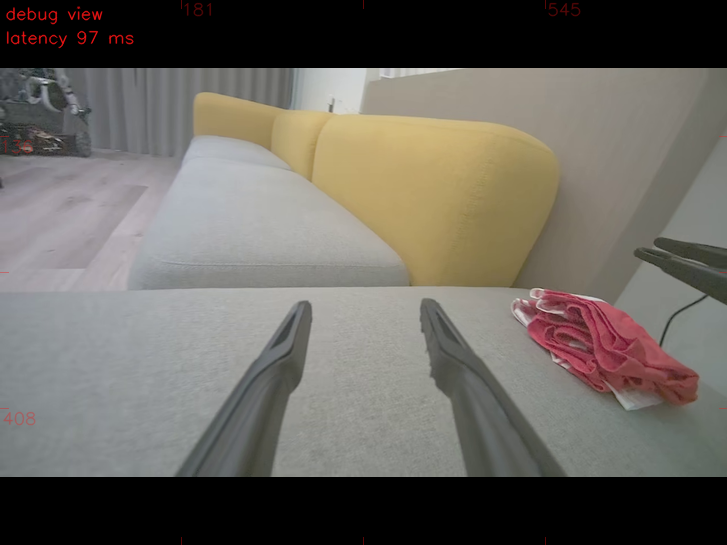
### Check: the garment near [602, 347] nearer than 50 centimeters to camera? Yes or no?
yes

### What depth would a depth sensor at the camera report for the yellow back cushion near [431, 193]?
~67.4 centimeters

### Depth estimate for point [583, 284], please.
~67.2 centimeters

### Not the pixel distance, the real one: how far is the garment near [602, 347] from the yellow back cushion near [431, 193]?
~48.7 centimeters

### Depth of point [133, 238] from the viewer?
~116.2 centimeters

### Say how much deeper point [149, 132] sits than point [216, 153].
~128.0 centimeters

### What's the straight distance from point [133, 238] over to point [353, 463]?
~142.4 centimeters

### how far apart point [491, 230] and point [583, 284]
~28.2 centimeters

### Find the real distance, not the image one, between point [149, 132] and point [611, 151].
~365.6 centimeters

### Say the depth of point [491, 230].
~63.1 centimeters

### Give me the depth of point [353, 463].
~18.2 centimeters

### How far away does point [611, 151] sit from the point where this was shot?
~60.9 centimeters

